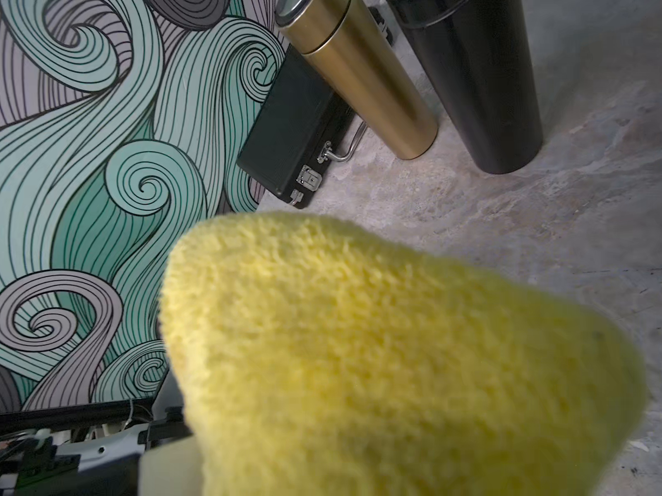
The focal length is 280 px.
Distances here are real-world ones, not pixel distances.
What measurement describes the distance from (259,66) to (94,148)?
0.323 m

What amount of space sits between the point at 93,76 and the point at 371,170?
44.2cm

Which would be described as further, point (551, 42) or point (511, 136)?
point (551, 42)

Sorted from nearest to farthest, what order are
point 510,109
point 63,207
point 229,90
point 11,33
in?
point 510,109 < point 11,33 < point 63,207 < point 229,90

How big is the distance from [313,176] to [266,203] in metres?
0.162

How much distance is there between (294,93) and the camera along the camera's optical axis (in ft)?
1.594

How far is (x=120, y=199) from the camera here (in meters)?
0.490

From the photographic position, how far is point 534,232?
0.275 metres

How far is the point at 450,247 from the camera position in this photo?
1.052ft

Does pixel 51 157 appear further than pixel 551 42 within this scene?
Yes

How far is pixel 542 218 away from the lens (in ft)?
0.899

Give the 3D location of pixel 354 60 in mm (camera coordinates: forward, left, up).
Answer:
(250, -21, 158)

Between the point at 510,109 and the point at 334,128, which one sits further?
the point at 334,128

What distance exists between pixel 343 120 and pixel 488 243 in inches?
11.38

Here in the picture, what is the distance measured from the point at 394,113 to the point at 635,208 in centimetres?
22.2

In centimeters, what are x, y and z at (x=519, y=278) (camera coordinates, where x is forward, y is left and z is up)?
(27.4, -18.0, -2.7)

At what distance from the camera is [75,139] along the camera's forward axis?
421mm

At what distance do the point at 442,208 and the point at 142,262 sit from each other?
56.7cm

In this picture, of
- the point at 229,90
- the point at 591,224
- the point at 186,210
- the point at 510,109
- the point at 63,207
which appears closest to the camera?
the point at 510,109

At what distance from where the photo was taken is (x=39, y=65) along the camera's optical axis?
0.369 meters

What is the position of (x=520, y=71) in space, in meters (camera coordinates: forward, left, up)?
(0.203, -0.136, 0.119)

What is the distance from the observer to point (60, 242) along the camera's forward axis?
460mm

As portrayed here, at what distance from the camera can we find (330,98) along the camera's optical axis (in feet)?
1.409
